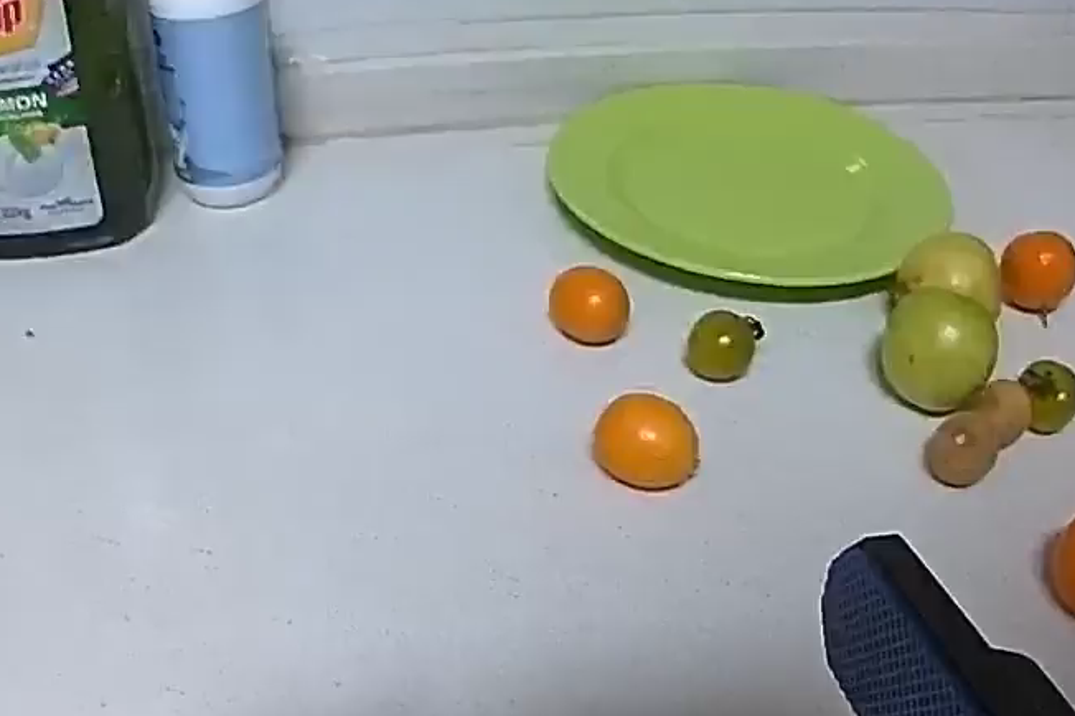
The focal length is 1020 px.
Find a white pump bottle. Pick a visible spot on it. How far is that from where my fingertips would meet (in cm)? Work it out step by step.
Where the fingertips would meet: pixel (403, 518), depth ≈ 13.1 cm
White pump bottle: pixel (216, 56), depth ≈ 49.6 cm
Forward = object depth - fingertip depth = 49.6 - 13.1 = 36.5 cm
Right of the fingertips ≈ -9.4 cm
Down from the fingertips ≈ -13.3 cm
Straight-line distance = √(forward² + right² + down²) = √(36.5² + (-9.4)² + (-13.3)²) = 40.0 cm
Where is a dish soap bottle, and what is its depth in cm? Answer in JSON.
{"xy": [23, 25], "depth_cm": 44.0}
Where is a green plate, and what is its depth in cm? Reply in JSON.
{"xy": [747, 190], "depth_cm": 52.6}
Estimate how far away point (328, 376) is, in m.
0.419
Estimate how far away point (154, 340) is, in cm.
44.5
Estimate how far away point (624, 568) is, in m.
0.323
